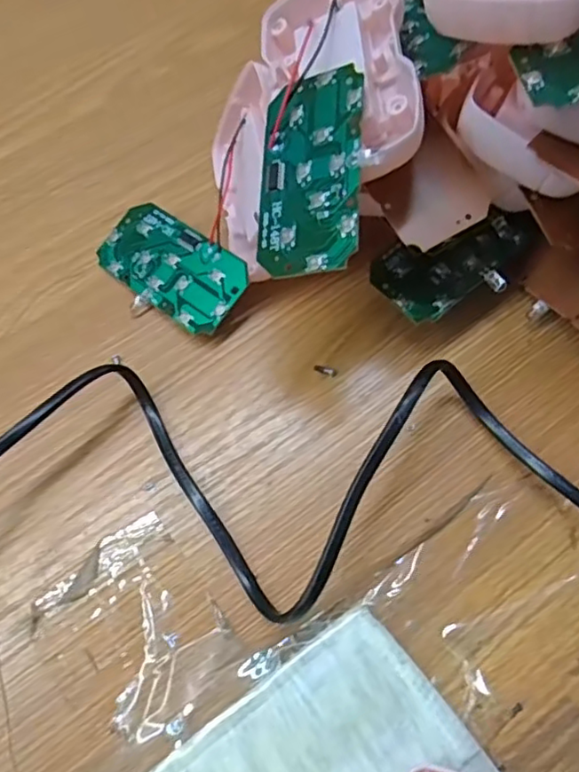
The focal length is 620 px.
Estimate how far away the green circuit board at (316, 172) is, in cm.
21.1
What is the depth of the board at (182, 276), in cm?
26.9
